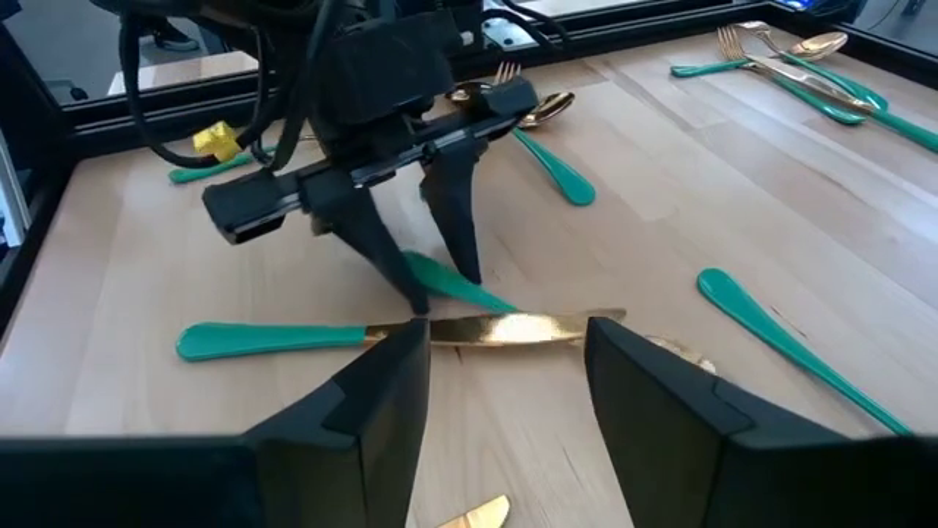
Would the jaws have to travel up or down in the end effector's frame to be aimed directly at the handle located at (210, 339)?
down
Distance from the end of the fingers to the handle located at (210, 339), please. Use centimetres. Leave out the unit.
20.1
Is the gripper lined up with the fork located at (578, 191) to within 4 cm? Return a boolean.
false
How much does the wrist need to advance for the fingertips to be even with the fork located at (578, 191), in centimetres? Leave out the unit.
22.8
